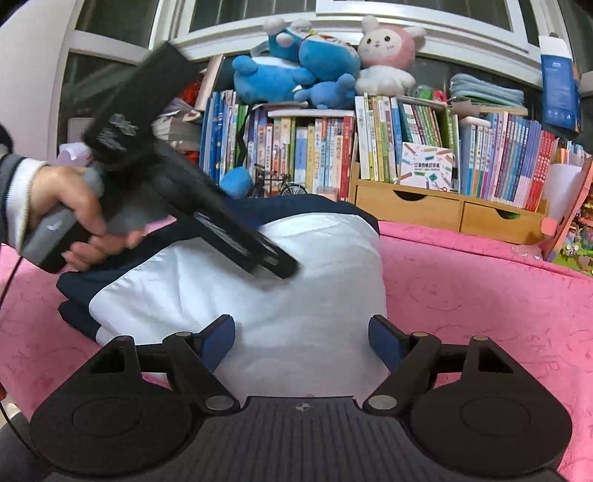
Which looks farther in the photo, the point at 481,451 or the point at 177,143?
the point at 177,143

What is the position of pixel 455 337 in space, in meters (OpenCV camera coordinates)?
(0.122, 0.065, 0.191)

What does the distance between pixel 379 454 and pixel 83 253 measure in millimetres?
212

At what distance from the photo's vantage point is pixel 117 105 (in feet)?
0.354

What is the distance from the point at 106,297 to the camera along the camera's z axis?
150 millimetres

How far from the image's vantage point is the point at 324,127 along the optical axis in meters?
0.574

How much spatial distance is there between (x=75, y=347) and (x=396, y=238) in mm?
465

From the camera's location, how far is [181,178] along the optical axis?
15.0cm

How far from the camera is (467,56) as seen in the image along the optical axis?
1.734 feet

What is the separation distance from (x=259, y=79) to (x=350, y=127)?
240mm

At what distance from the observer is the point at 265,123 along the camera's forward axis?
0.589 meters

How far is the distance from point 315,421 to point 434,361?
45mm

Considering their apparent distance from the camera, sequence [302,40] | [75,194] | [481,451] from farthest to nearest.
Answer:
[302,40]
[75,194]
[481,451]

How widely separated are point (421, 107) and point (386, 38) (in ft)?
0.664

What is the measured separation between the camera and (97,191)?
141 mm

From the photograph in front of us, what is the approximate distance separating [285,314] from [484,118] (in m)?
0.632

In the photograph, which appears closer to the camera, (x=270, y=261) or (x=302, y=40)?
(x=270, y=261)

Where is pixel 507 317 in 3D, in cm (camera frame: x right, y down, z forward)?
(20.5, 6.1, 21.7)

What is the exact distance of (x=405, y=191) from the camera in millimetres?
540

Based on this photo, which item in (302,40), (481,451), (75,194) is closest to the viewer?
(481,451)

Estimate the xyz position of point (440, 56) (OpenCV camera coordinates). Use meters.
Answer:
(0.386, -0.558, 0.555)

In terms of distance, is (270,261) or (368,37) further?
(368,37)

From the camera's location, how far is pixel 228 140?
0.592 m
